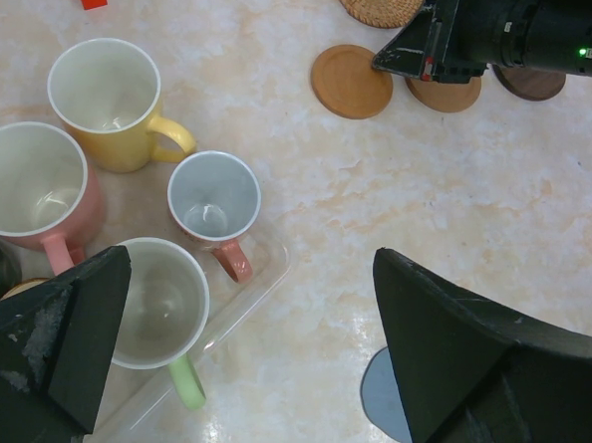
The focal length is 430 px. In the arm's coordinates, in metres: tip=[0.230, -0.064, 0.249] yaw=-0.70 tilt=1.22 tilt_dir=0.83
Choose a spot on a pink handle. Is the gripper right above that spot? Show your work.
Pink handle: at (230, 256)
Going straight down, the gripper lands at: (212, 319)
Offset right in the image: about 0.008 m
Offset up in the image: about 0.040 m
Image right, in the arm's axes = (cos(yaw), sin(yaw)) = (cos(-0.70), sin(-0.70)) = (0.765, -0.644)
Image up, in the arm's axes = (-sin(yaw), cos(yaw)) = (0.644, 0.765)
Move = offset right * image right + offset up * image up = 0.008 * (0.765, -0.644) + 0.040 * (0.644, 0.765) = (0.032, 0.025) m
New position = tip + move = (0.230, -0.064) + (0.032, 0.025) = (0.262, -0.039) m
Distance to move = sqrt(0.032^2 + 0.025^2) = 0.041 m
Lined up (within 0.02 m)? 0.041 >= 0.02, so no
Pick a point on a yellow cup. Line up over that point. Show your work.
Yellow cup: at (105, 82)
Going straight down, the gripper lands at: (212, 319)
Offset right in the image: about -0.100 m
Offset up in the image: about 0.186 m
Image right, in the arm's axes = (cos(yaw), sin(yaw)) = (cos(-0.70), sin(-0.70)) = (0.765, -0.644)
Image up, in the arm's axes = (-sin(yaw), cos(yaw)) = (0.644, 0.765)
Move = offset right * image right + offset up * image up = -0.100 * (0.765, -0.644) + 0.186 * (0.644, 0.765) = (0.043, 0.207) m
New position = tip + move = (0.230, -0.064) + (0.043, 0.207) = (0.273, 0.143) m
Distance to move = sqrt(0.043^2 + 0.207^2) = 0.211 m
Lined up before moving (within 0.02 m)? 0.211 >= 0.02, so no
